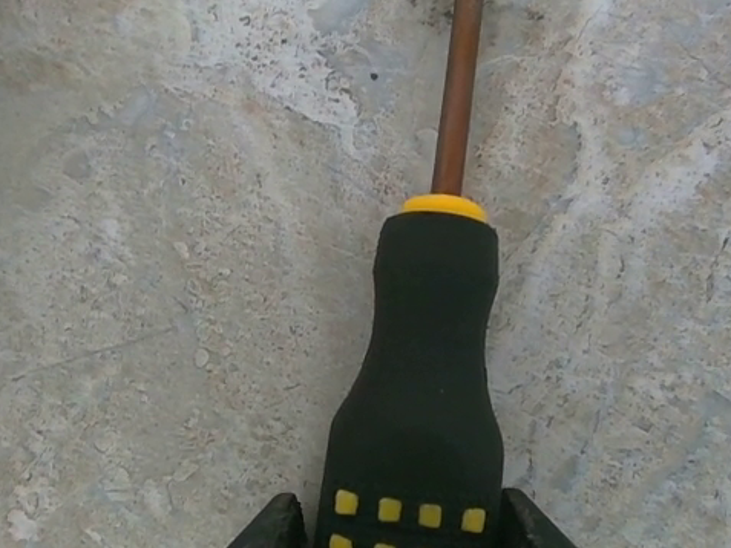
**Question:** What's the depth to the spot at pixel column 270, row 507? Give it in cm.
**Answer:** approx. 8.5 centimeters

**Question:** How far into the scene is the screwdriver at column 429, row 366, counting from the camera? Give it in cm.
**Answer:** approx. 8.2 centimeters

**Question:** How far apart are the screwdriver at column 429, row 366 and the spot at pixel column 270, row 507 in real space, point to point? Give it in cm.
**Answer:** approx. 3.1 centimeters

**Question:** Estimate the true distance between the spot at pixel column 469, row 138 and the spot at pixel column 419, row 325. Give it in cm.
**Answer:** approx. 3.9 centimeters

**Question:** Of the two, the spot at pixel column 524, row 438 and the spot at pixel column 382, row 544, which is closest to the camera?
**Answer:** the spot at pixel column 382, row 544

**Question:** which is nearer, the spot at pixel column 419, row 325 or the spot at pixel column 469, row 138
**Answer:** the spot at pixel column 419, row 325

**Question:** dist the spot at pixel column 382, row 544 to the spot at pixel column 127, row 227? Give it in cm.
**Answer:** approx. 7.1 centimeters

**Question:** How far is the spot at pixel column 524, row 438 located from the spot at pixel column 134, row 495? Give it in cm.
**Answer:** approx. 6.6 centimeters

